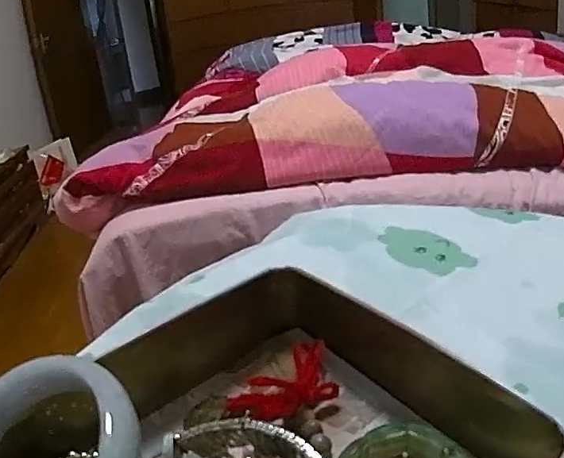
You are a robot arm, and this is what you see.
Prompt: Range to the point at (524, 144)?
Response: 81.4 centimetres

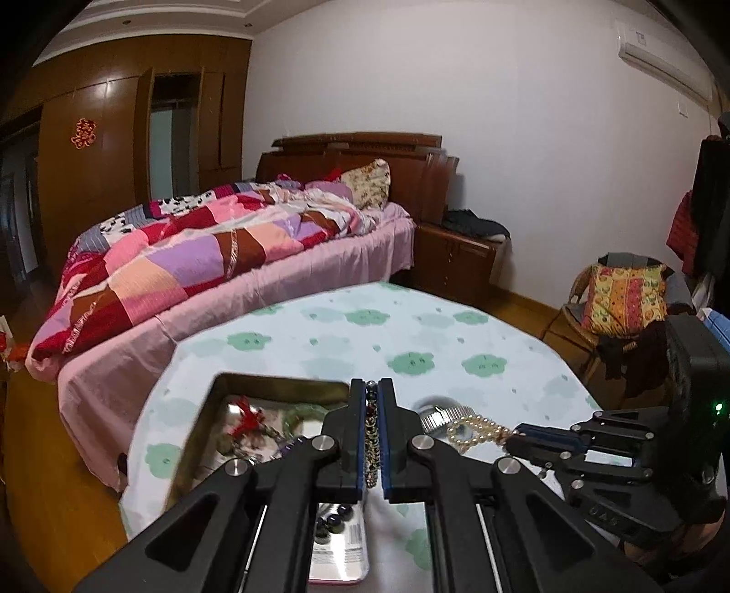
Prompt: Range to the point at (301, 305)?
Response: 47.3 centimetres

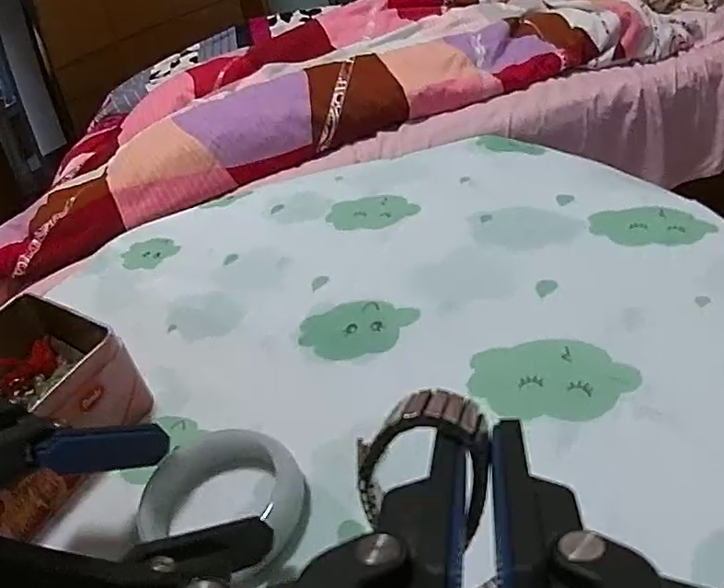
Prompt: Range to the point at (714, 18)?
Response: 113.5 centimetres

